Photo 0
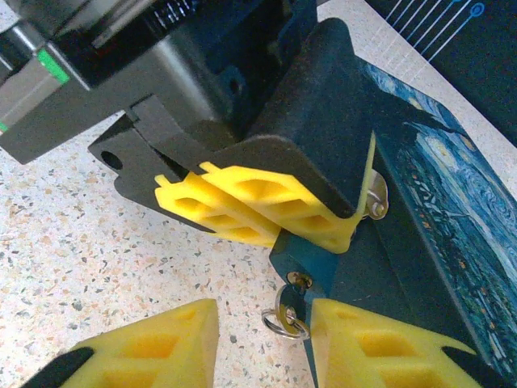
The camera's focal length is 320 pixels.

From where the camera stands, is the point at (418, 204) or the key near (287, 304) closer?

the key near (287, 304)

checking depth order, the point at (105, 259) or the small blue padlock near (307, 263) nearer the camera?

The small blue padlock near (307, 263).

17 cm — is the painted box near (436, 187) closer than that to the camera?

yep

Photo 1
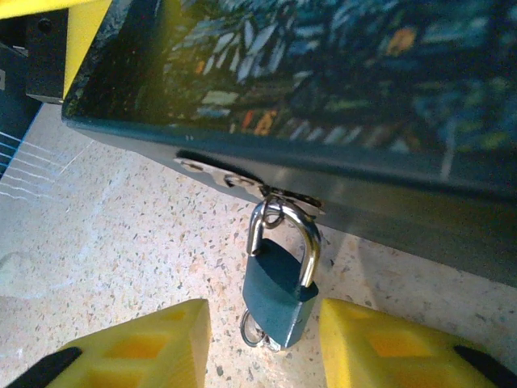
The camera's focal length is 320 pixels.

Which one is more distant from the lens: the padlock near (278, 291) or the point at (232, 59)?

It would be the padlock near (278, 291).

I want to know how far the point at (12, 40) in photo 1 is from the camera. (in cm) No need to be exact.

14 cm, roughly.

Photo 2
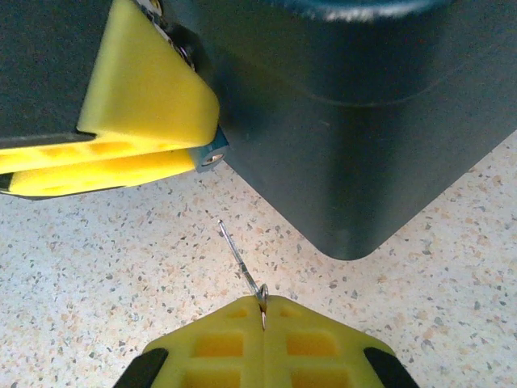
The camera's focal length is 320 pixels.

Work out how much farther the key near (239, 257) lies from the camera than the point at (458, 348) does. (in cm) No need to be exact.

Just about 4 cm.

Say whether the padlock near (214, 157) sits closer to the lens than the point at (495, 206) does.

yep

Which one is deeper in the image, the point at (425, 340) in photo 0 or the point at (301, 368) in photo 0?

The point at (301, 368) in photo 0 is the more distant one.

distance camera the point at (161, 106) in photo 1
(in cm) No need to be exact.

7 cm.

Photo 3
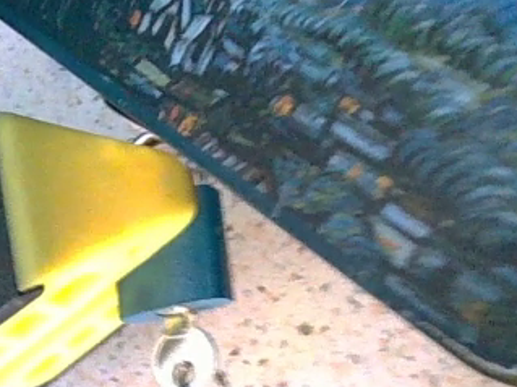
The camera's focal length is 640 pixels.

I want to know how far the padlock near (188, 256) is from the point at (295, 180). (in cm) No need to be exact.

They're about 5 cm apart.

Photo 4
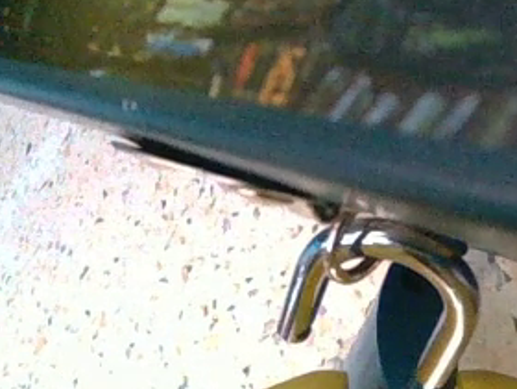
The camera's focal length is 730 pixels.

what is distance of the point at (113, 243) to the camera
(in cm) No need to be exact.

About 20 cm.

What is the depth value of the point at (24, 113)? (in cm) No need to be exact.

28 cm, roughly.

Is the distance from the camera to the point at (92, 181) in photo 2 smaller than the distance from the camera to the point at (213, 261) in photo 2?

yep

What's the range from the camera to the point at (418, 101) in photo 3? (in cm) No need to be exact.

Depth: 8 cm.

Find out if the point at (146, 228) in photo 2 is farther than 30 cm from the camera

nope

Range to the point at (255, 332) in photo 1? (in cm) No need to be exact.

12 cm, roughly.

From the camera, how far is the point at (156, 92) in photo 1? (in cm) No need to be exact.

Estimated at 7 cm.

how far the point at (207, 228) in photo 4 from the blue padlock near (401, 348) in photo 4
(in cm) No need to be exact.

Close to 9 cm.

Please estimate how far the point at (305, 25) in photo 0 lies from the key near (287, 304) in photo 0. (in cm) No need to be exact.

I'd say 8 cm.

